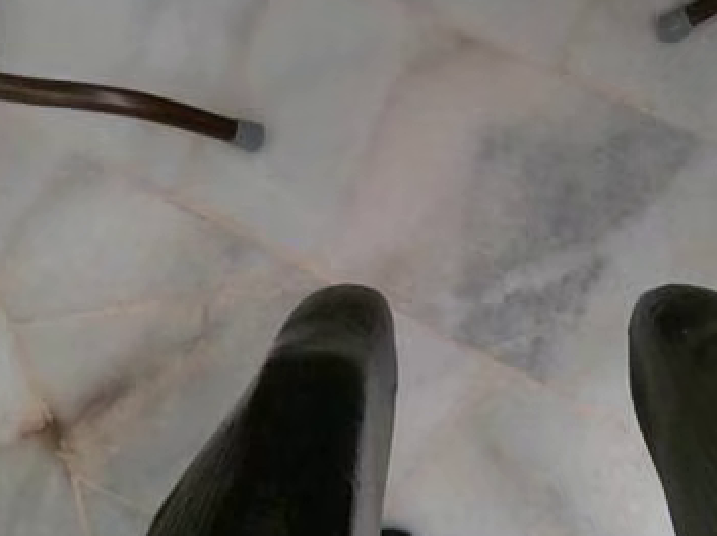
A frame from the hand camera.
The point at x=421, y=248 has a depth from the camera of 27.5 inches.
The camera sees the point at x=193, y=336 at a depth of 28.0 inches.
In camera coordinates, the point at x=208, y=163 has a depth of 29.5 inches.
